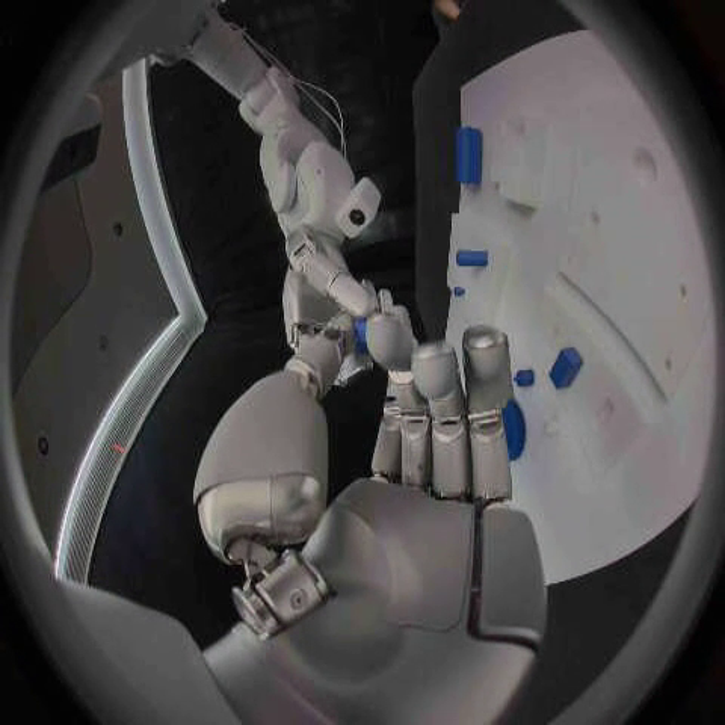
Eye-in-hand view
How far are the surface at (544, 284) and the surface at (237, 272) from each other? Answer in a sentence.
The straight-line distance between the surface at (544, 284) and the surface at (237, 272) is 53.7 inches.
What's the camera's distance to the surface at (254, 266)? Answer in a sentence.
Seen from the camera, the surface at (254, 266) lies at a depth of 40.3 inches.
In the actual world, the surface at (514, 441) is how far from the surface at (254, 266)? Reply in plain English.
Straight-line distance, the surface at (514, 441) to the surface at (254, 266): 50.2 inches.
Determine whether the surface at (524, 404) is positioned at a distance of less than 10 inches from the camera. Reply YES or NO.
YES
whats closer to the camera the surface at (514, 441) or the surface at (224, 296)
Answer in a sentence.
Looking at the surface at (514, 441) and the surface at (224, 296), the camera sits closer to the surface at (514, 441).
What is the true 3D distance from the surface at (524, 404) to the surface at (224, 296)? Answer in a sentence.
The real-world distance between the surface at (524, 404) and the surface at (224, 296) is approximately 60.8 inches.
